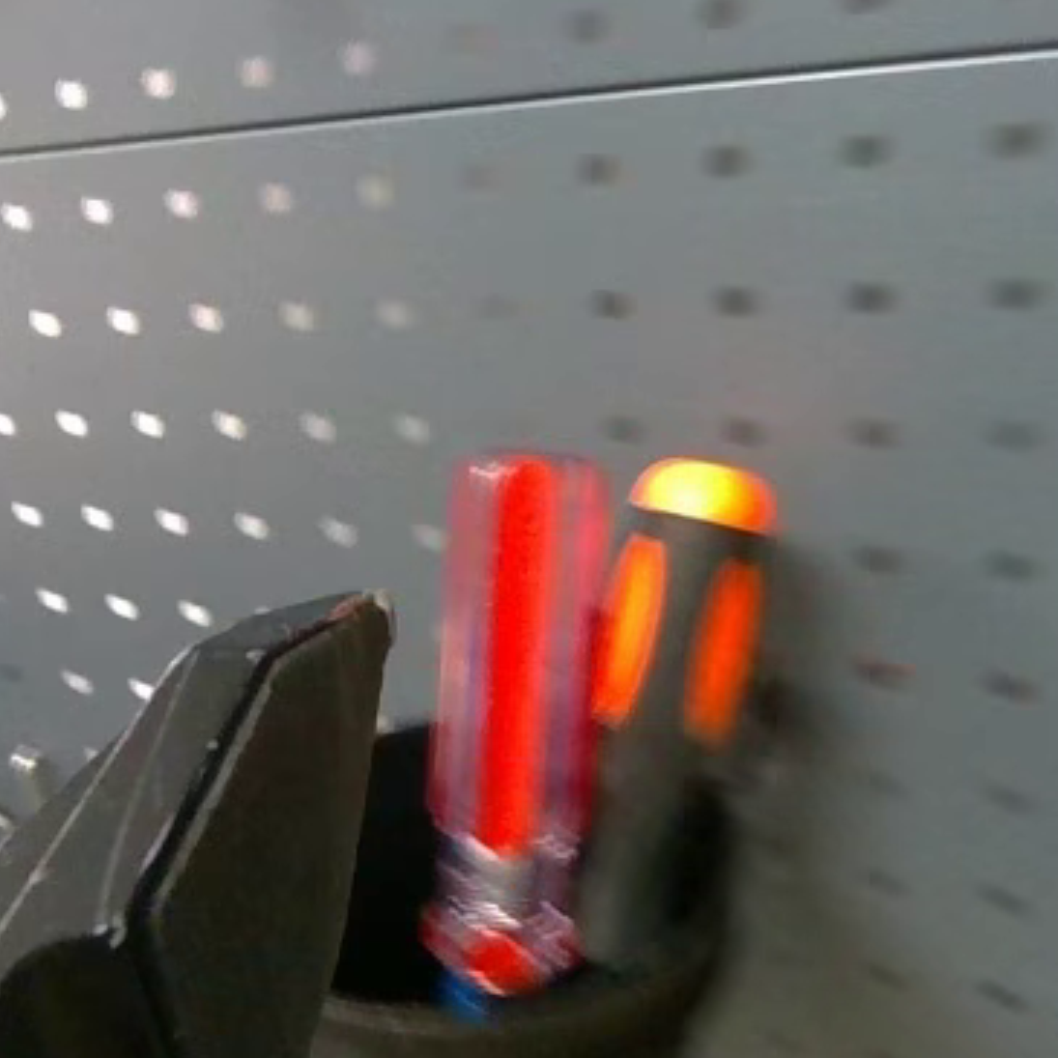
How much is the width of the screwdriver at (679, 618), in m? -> 0.024 meters
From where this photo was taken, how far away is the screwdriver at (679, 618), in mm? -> 190 millimeters
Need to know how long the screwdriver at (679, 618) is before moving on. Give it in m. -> 0.086 meters
